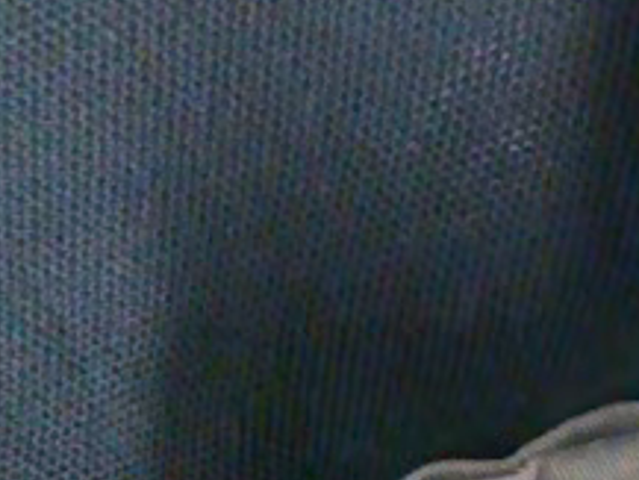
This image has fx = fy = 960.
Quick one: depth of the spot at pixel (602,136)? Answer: roughly 0.077 meters
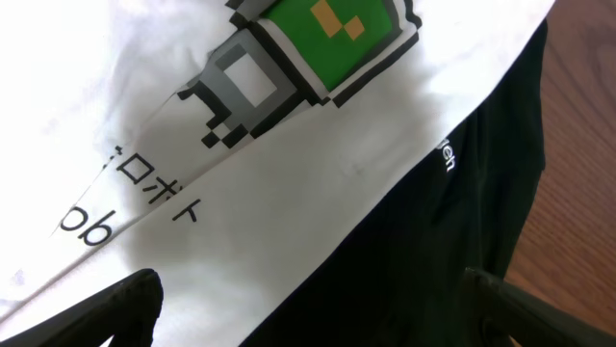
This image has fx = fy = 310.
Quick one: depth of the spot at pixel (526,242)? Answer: roughly 0.225 meters
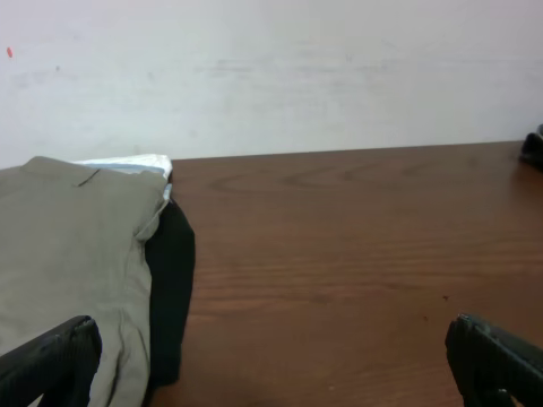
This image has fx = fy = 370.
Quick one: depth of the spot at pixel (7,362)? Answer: roughly 0.067 meters
